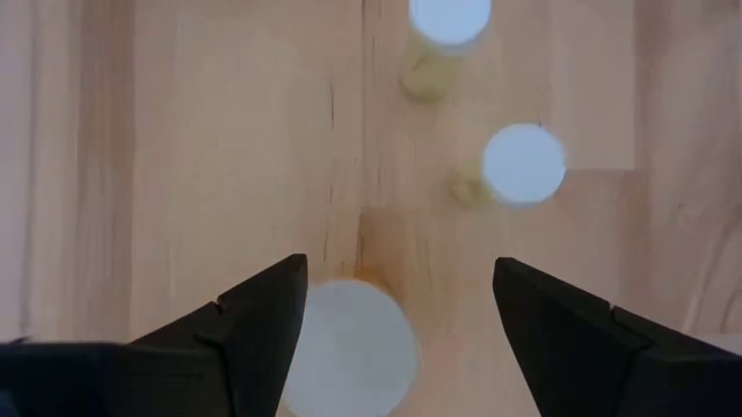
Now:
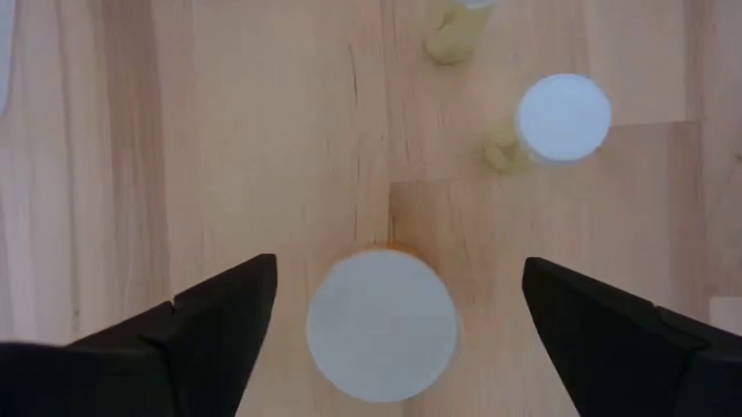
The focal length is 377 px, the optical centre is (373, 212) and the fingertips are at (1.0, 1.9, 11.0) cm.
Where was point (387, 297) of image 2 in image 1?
[352, 325]
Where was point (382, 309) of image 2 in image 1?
[346, 337]
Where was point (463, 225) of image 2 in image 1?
[428, 254]
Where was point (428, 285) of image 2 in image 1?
[391, 316]
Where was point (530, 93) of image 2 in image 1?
[495, 138]
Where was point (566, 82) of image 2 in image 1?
[527, 133]
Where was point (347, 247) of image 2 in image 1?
[316, 270]
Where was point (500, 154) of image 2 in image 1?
[467, 190]
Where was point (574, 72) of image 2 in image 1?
[537, 121]
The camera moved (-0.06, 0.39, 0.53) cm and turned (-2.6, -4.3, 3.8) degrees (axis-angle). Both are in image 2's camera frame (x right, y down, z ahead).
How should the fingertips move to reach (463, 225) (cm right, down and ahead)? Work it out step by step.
In image 1: (428, 254)
Lens distortion: small
With the camera's turn undone = (428, 254) rotated by (2.6, 4.3, -3.8) degrees = (459, 233)
Shift in y = 233 - 225 = 8 px, too small to triangulate
Depth by eye ≈ 17.6 cm
Right of the camera = (x - centre x) · depth / focal length = (463 - 373) · 17.6 / 377 = 4.2 cm
Down from the camera = (y - centre y) · depth / focal length = (225 - 212) · 17.6 / 377 = 0.6 cm
From the fingertips = (right, down, depth) - fingertips = (4.2, 0.6, 17.6) - (1.0, 1.9, 11.0) = (3.2, -1.3, 6.6) cm
Between the fingers? no
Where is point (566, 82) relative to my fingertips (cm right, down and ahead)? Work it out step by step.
In image 1: (527, 133)
Lens distortion: small, but the parallax is too slight for a reliable depth
Depth by eye ≈ 11.2 cm
Right of the camera = (x - centre x) · depth / focal length = (566 - 373) · 11.2 / 377 = 5.7 cm
Down from the camera = (y - centre y) · depth / focal length = (82 - 212) · 11.2 / 377 = -3.9 cm
From the fingertips = (right, down, depth) - fingertips = (5.7, -3.9, 11.2) - (1.0, 1.9, 11.0) = (4.7, -5.8, 0.2) cm
Between the fingers? no
